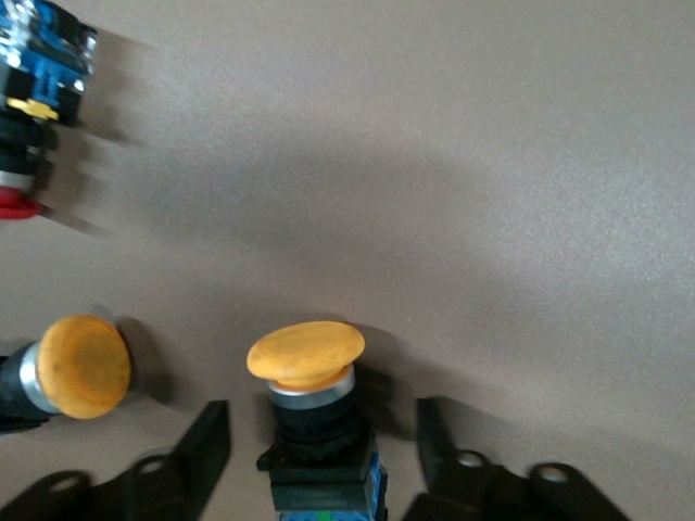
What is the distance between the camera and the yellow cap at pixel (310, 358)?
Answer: 12.8 cm
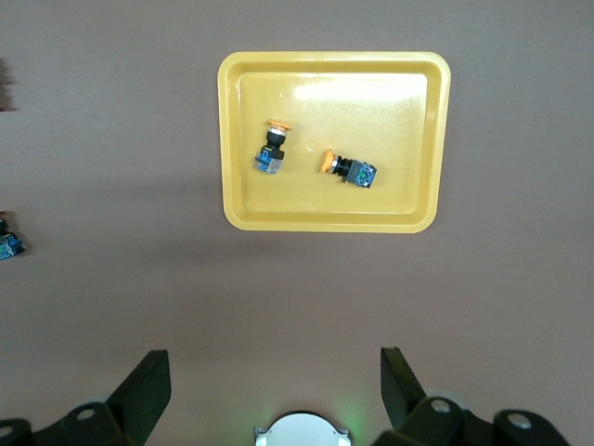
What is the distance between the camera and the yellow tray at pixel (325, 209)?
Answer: 58.7 cm
